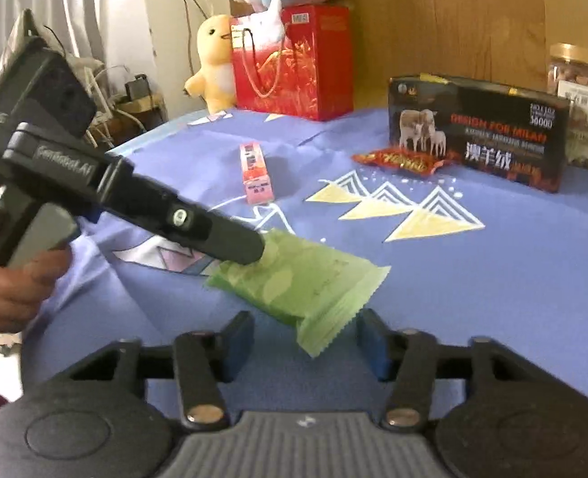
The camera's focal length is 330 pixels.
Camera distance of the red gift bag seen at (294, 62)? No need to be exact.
Roughly 47 centimeters

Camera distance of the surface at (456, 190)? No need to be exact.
Roughly 25 centimeters

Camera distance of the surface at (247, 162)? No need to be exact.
Roughly 31 centimeters

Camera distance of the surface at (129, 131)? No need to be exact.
Roughly 73 centimeters

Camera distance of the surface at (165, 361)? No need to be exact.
Roughly 8 centimeters

